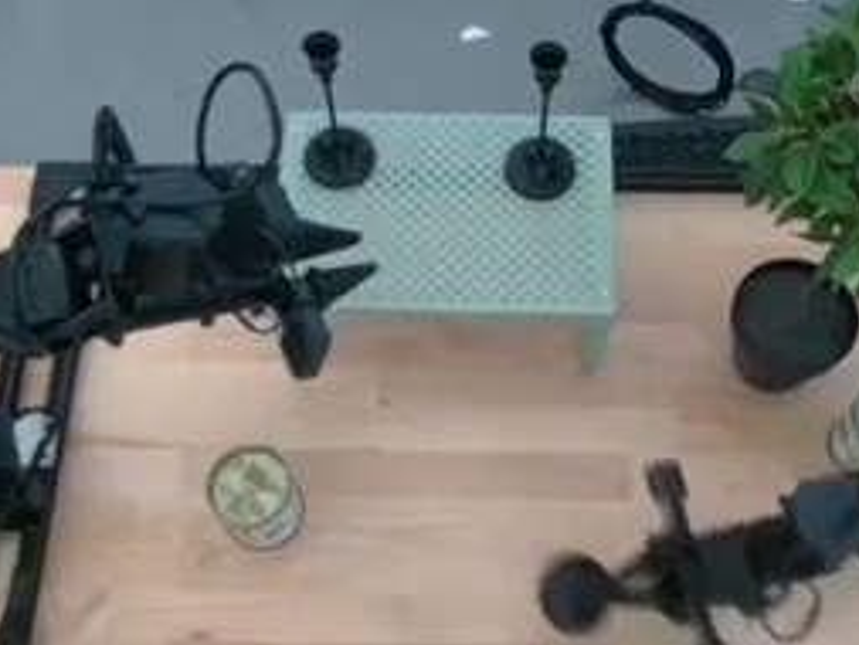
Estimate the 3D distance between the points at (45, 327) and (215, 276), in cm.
12.2
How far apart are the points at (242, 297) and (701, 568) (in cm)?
41.4
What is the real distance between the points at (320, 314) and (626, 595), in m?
0.319
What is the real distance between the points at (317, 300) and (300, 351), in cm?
4.8
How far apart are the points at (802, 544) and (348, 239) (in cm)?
42.9
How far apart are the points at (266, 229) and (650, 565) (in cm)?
38.7
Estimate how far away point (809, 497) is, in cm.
78.1
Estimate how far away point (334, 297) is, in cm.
86.7
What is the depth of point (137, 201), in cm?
71.4
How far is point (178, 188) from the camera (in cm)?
73.0
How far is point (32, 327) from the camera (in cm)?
73.6
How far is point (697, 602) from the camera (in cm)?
83.9
